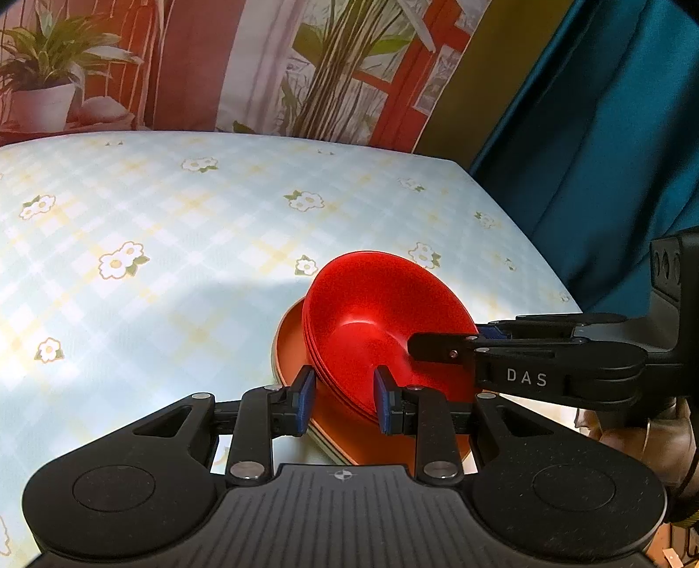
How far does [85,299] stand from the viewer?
0.637 ft

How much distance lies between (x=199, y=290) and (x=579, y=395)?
0.26m

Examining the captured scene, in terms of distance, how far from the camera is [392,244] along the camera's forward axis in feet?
1.22

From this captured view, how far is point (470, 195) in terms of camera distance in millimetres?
571

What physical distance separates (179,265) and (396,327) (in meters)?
0.18

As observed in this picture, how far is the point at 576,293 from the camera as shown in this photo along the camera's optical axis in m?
0.49

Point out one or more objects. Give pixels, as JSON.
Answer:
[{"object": "teal curtain", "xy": [614, 151]}]

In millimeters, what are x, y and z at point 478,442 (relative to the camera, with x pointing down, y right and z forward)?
(44, 37, 80)

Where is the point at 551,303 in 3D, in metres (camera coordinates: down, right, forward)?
(0.027, 0.306, 0.430)

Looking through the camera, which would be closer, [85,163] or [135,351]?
[135,351]

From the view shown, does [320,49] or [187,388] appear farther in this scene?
[320,49]

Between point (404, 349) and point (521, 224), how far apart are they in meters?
0.49

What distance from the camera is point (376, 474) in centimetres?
5.9

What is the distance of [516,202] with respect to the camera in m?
0.59

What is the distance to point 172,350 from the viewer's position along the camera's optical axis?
203mm

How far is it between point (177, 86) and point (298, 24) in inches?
8.62

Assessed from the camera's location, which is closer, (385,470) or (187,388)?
(385,470)

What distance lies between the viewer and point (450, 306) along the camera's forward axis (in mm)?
216
